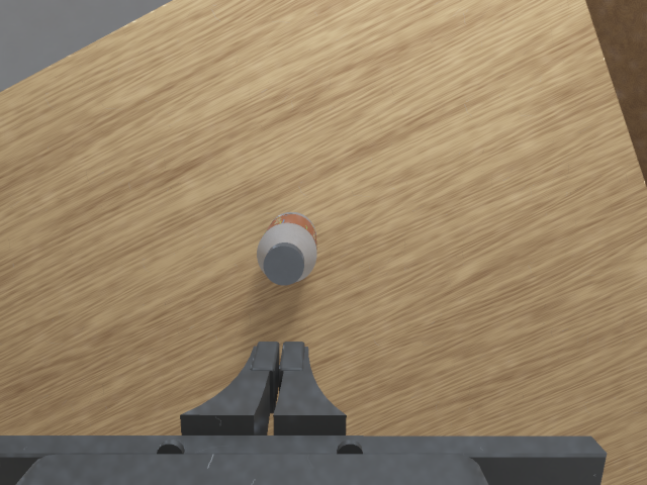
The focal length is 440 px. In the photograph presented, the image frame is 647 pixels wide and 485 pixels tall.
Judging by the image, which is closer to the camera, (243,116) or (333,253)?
(243,116)

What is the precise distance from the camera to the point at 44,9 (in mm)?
804

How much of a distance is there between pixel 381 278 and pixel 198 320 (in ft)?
0.635

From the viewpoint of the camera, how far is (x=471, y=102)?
416 millimetres

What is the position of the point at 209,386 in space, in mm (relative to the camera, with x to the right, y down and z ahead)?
(-121, 154, 468)

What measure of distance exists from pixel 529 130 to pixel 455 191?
0.293 feet

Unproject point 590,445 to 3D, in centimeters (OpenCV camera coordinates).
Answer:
(5.3, 4.0, 8.7)

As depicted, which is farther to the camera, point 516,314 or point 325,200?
point 516,314

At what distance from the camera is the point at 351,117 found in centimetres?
41.6

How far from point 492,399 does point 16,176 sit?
1.760ft

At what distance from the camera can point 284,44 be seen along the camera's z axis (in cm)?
40.2

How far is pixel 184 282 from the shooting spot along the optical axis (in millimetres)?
445

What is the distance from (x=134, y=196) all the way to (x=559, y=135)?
1.363 ft

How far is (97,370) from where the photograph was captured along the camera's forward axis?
1.516 feet

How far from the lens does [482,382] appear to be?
474 mm

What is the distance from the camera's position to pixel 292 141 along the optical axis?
0.420 metres

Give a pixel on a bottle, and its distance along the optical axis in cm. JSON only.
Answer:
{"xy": [288, 249], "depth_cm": 32.0}
